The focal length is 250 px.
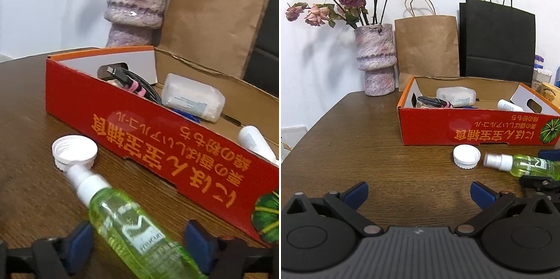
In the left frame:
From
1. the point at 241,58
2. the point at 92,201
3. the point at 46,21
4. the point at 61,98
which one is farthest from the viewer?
the point at 46,21

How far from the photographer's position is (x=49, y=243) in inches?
3.43

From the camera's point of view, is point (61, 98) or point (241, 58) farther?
point (241, 58)

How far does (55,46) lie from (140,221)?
0.865 meters

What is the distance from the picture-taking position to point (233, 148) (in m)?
0.175

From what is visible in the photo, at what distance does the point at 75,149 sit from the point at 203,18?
15.85 inches

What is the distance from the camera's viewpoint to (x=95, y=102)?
24.6cm

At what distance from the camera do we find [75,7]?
733 millimetres

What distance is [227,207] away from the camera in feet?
0.642

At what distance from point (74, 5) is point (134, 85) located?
0.613 m

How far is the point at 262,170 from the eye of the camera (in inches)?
6.54

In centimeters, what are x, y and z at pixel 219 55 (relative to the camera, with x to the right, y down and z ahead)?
(15.7, -16.9, 46.6)

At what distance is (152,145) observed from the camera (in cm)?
22.2

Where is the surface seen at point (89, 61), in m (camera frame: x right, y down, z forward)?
(-0.067, -0.107, 0.328)

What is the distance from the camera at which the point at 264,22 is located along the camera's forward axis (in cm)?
36.3

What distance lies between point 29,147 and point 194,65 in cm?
29.6

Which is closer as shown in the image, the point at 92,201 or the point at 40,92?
the point at 92,201

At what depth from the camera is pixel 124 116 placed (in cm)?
22.7

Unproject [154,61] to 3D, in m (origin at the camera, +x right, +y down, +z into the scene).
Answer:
(0.027, -0.144, 0.450)

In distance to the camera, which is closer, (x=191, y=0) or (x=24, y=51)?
(x=191, y=0)

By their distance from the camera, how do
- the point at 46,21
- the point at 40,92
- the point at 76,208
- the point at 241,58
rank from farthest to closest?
1. the point at 46,21
2. the point at 241,58
3. the point at 40,92
4. the point at 76,208

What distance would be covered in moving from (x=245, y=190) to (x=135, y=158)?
0.106 metres

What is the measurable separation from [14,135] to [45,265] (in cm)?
22.1
